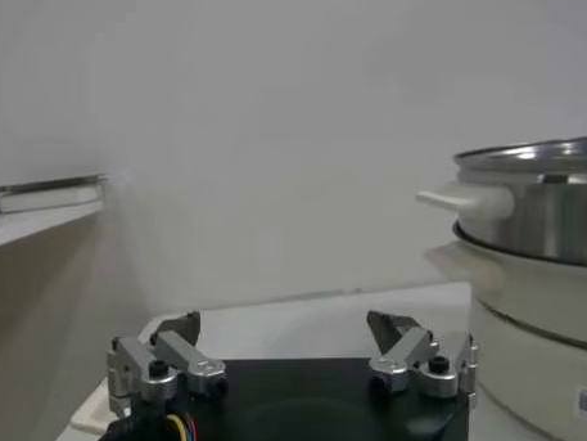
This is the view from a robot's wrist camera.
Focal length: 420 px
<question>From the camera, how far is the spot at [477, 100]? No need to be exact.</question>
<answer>Maybe 26 in.</answer>
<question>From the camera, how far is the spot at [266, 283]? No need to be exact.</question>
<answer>Maybe 28 in.</answer>
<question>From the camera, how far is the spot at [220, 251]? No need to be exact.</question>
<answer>Maybe 28 in.</answer>
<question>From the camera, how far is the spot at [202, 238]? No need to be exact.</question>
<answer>Maybe 27 in.</answer>
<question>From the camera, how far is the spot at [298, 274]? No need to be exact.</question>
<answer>Maybe 28 in.</answer>
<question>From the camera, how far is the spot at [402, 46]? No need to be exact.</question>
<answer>Maybe 26 in.</answer>
